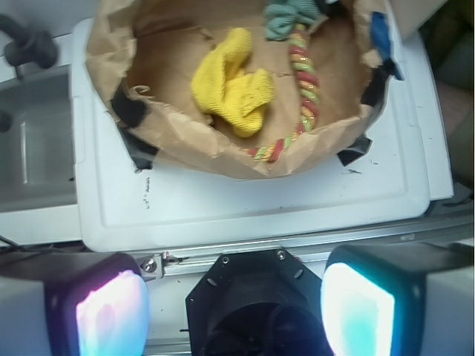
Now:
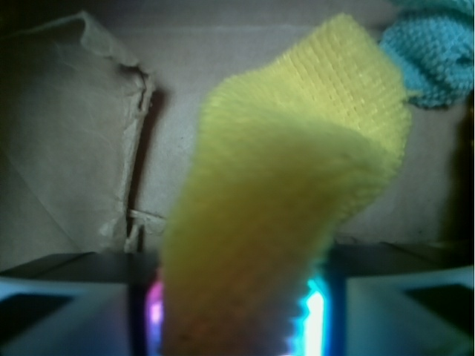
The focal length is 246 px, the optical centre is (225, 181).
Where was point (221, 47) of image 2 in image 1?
[227, 33]
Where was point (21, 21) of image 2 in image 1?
[171, 28]
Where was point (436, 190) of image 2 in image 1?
[285, 59]
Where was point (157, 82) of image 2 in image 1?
[212, 42]
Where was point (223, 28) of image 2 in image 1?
[227, 29]
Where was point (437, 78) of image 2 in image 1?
[277, 32]
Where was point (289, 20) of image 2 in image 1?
[243, 25]
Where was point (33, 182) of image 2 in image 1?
[180, 69]
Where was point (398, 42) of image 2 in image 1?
[269, 26]
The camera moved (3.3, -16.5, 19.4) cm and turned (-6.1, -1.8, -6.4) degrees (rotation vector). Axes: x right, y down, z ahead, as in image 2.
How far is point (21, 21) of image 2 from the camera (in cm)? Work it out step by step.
Match in image 1: (171, 28)
Lens distortion: too large to triangulate
Depth ≈ 7.1 cm
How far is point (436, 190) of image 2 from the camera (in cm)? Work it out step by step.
Match in image 1: (285, 59)
Lens distortion: too large to triangulate
Depth ≈ 6.7 cm
